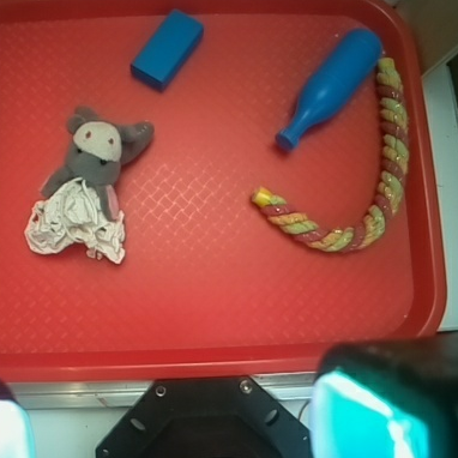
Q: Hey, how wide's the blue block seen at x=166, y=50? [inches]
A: 1.2 in.
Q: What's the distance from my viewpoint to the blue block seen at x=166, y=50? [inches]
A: 11.5 in.
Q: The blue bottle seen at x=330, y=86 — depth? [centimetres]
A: 27.4 cm.
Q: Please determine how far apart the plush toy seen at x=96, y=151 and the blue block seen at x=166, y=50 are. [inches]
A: 4.2 in.
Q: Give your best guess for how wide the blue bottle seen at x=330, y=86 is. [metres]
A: 0.032 m.
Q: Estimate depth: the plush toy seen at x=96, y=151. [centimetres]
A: 25.2 cm.
